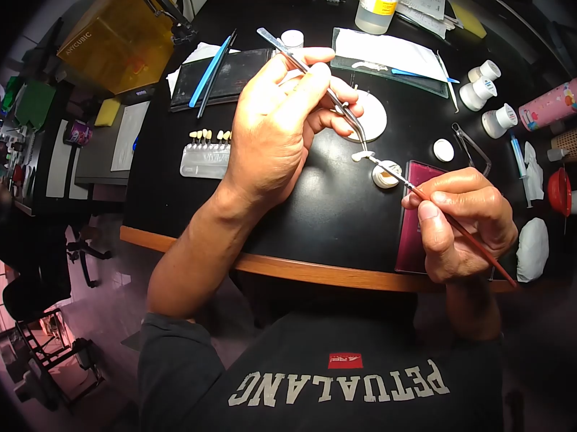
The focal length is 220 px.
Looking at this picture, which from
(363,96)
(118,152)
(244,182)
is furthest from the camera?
(118,152)

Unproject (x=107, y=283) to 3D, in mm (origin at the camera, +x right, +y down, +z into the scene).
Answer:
(-1331, 471, 1146)

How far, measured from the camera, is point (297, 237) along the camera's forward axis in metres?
0.27

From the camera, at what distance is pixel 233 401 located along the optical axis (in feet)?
0.59

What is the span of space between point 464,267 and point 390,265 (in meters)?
0.14

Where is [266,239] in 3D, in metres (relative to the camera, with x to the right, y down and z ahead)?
(-0.027, 0.029, 0.274)

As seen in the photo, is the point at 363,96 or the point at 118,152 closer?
the point at 363,96

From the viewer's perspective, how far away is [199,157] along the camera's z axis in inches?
10.83

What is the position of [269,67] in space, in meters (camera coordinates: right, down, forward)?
(-0.017, -0.120, 0.149)

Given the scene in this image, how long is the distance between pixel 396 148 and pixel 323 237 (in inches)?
6.14

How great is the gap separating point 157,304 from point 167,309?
1.7cm

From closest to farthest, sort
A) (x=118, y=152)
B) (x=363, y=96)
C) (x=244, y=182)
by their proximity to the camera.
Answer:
(x=244, y=182) < (x=363, y=96) < (x=118, y=152)

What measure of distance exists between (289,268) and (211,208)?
0.440ft

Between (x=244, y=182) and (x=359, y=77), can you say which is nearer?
(x=244, y=182)

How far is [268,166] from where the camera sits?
0.14m

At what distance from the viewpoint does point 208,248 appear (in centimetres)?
19.5

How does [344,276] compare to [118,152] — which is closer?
[344,276]

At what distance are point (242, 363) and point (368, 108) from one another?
404 mm

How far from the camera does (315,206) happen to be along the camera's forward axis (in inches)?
10.68

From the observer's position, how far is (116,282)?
3.810 ft

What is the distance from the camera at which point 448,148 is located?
24.5 cm

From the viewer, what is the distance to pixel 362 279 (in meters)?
0.26

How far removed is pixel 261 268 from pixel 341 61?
31.8cm
